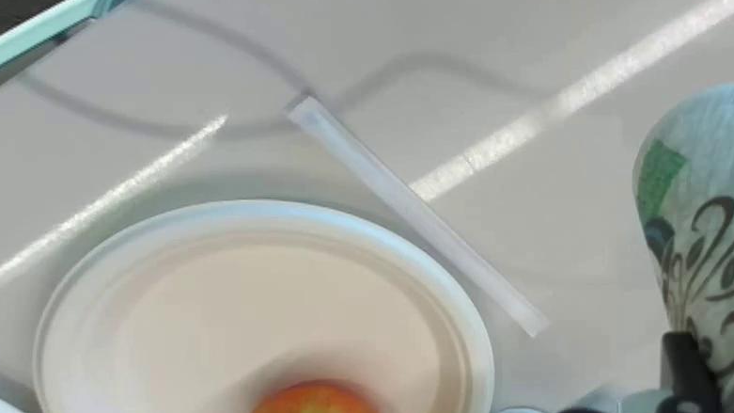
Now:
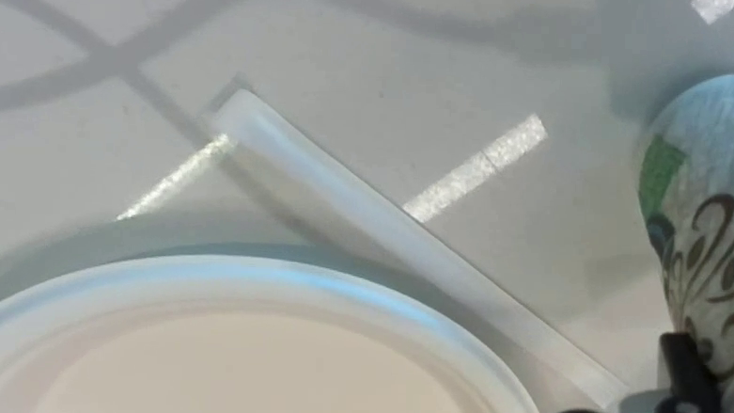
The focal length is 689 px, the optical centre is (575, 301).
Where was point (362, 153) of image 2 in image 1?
[381, 142]
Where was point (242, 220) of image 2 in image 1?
[298, 181]
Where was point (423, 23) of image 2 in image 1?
[427, 63]
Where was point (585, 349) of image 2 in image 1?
[521, 290]
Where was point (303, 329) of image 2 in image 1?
[328, 261]
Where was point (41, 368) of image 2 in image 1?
[148, 276]
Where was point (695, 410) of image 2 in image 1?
on the gripper
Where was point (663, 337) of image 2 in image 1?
on the gripper
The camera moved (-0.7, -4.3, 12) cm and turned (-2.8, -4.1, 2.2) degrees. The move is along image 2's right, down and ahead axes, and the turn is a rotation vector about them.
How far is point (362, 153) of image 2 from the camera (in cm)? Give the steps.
Same point in image 1: (381, 142)
Lens distortion: small
Without the rotation = (381, 142) rotated by (2.8, 4.1, -2.2) degrees = (425, 116)
Parallax in x = 425 - 362 = 63 px
Pixels from centre = 425 - 575 = -150 px
Depth = (focal length · move right - pixels from centre · move ahead) / parallax = (689 · (-0.7) - (-150) · 12) / 63 = (-482.3 - (-1800)) / 63 = 1317.7 / 63 = 20.9 cm
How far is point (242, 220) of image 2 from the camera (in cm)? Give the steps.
Same point in image 1: (298, 181)
Lens distortion: small
Without the rotation = (298, 181) rotated by (2.8, 4.1, -2.2) degrees = (347, 159)
Parallax in x = 347 - 242 = 105 px
Pixels from centre = 347 - 575 = -228 px
Depth = (focal length · move right - pixels from centre · move ahead) / parallax = (689 · (-0.7) - (-228) · 12) / 105 = (-482.3 - (-2736)) / 105 = 2253.7 / 105 = 21.5 cm
